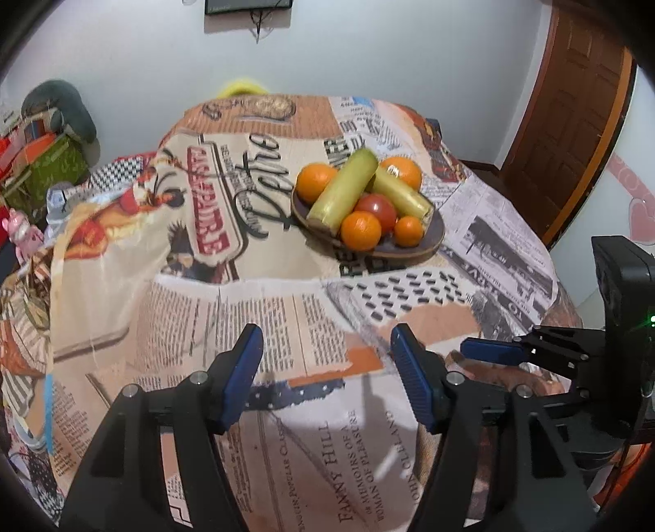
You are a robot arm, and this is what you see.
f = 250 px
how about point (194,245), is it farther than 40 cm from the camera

no

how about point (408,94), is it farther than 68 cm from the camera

yes

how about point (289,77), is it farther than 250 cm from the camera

no

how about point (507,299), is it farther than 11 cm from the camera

yes

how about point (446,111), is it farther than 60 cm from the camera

yes

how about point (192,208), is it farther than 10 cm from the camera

yes

